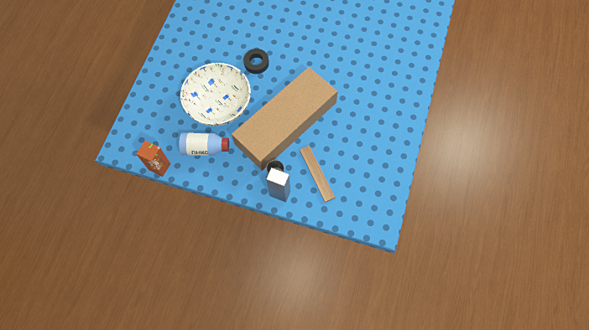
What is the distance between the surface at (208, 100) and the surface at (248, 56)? around 0.143 meters
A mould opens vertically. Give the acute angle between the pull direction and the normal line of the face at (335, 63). around 0°
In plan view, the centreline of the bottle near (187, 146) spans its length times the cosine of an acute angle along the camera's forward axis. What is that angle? around 86°
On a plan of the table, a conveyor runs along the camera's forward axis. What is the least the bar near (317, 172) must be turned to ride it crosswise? around 66°
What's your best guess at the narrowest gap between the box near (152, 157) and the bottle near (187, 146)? around 0.028 meters
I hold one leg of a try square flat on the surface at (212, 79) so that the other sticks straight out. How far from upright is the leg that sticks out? around 45°
